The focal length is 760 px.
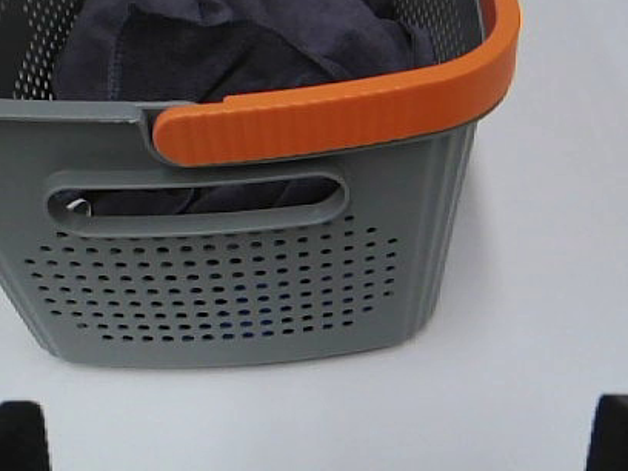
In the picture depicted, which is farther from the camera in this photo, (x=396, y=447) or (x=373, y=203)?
(x=396, y=447)

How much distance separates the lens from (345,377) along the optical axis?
0.411 metres

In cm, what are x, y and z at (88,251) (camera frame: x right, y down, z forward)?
(-9.8, 0.7, 33.1)

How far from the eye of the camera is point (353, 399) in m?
0.402

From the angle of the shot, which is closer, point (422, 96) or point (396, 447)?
point (422, 96)

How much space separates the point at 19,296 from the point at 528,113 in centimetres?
37.2

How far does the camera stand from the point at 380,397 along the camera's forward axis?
1.319 ft

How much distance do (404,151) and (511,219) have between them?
0.693ft

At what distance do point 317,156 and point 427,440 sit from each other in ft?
0.584

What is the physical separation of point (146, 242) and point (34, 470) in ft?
0.706

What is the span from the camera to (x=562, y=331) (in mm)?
427

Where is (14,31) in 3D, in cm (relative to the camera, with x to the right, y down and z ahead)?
(-17.8, -12.1, 45.8)

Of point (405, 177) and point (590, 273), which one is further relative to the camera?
point (590, 273)

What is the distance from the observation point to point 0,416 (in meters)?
0.108

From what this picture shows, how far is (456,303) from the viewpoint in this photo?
1.450ft

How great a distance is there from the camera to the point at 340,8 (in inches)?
18.82

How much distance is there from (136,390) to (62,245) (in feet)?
0.378

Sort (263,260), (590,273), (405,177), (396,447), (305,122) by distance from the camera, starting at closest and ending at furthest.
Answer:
(305,122)
(405,177)
(263,260)
(396,447)
(590,273)

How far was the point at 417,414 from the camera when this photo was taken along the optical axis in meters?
0.395

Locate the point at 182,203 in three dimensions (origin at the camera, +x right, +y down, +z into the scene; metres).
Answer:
(-0.070, -0.017, 0.403)

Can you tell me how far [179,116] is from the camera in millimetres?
263

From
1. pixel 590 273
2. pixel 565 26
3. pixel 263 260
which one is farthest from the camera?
pixel 565 26

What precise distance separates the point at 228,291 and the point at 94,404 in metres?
0.112
